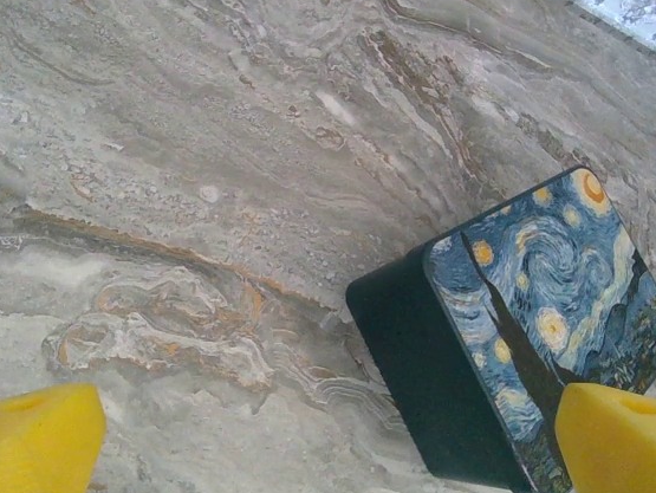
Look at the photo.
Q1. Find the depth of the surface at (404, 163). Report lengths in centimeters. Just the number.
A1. 33.1

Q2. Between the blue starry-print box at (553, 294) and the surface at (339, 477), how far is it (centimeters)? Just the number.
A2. 14.7

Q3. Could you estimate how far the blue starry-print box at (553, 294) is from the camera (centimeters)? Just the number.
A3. 24.6

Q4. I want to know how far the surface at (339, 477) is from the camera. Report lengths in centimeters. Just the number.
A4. 24.0

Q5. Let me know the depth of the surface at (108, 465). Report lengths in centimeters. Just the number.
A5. 19.4

